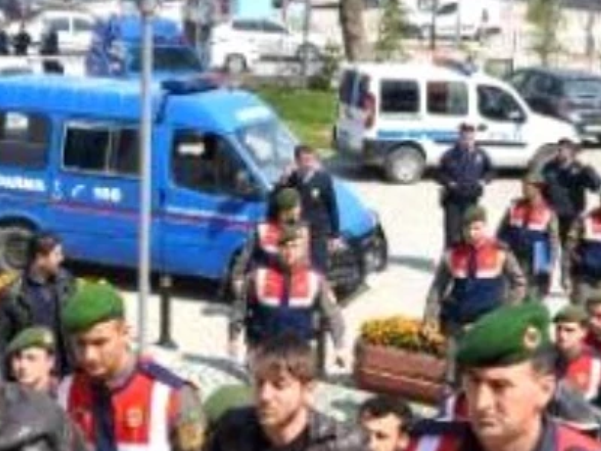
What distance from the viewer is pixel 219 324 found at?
43.7 feet

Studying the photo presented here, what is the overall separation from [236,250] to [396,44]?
18207mm

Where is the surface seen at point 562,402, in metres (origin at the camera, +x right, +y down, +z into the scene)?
(1.07, 0.72, 5.56)

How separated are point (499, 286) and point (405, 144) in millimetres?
11227

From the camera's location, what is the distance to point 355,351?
1096cm

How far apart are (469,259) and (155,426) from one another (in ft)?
18.6

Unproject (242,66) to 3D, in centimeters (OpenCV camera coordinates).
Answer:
(-157, -425, 3659)

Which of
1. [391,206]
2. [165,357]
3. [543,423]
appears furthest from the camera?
[391,206]

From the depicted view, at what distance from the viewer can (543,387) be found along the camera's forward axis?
11.3 feet

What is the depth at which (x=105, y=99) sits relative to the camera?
546 inches

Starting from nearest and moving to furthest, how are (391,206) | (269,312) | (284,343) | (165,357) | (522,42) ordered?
(284,343) → (269,312) → (165,357) → (391,206) → (522,42)

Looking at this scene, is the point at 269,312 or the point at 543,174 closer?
the point at 269,312

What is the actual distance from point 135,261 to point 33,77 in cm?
239

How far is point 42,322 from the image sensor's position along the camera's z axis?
7.98 metres

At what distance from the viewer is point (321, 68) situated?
112ft

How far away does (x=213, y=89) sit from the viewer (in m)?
14.3

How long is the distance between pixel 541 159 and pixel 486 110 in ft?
25.9

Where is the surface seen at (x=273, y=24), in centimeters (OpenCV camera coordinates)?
(-80, -594, 4046)

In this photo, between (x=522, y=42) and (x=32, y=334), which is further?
(x=522, y=42)

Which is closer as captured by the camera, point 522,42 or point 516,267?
point 516,267

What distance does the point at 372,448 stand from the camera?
4.78 meters

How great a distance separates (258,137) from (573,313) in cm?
741

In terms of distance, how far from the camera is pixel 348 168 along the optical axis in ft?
73.7
